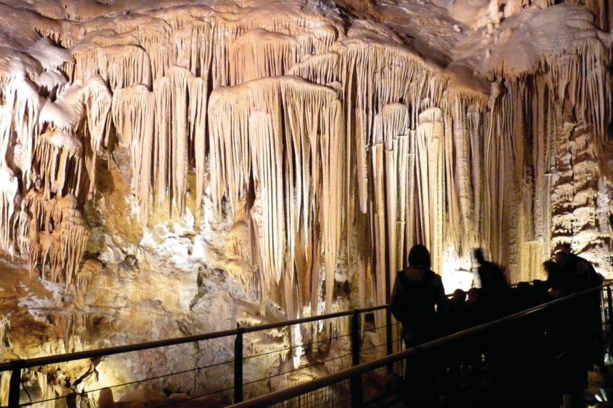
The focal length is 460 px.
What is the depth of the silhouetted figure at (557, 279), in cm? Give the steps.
Endpoints: (549, 259), (560, 297)
Physical size ≈ 33.8 cm
Size in the image = √((560 − 549)² + (297 − 259)²) = 40 px
Depth = focal length × physical size / size in the image = 460 × 33.8 / 40 = 388.7 cm
